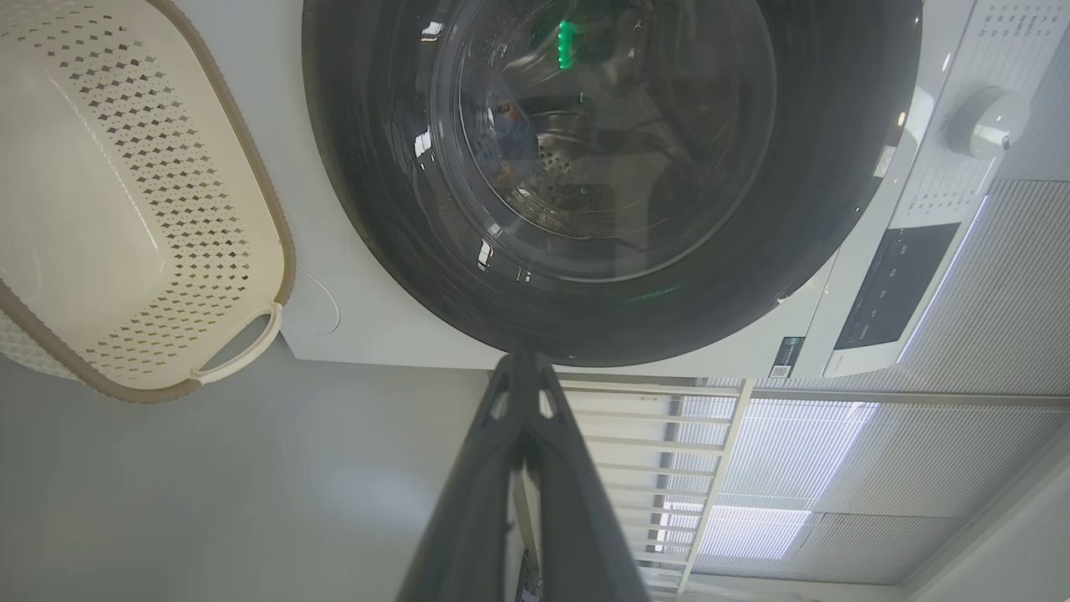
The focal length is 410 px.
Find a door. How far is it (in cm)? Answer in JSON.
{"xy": [401, 233], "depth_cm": 38.6}
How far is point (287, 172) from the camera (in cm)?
40.4
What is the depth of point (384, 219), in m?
0.378
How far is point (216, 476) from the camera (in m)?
0.461
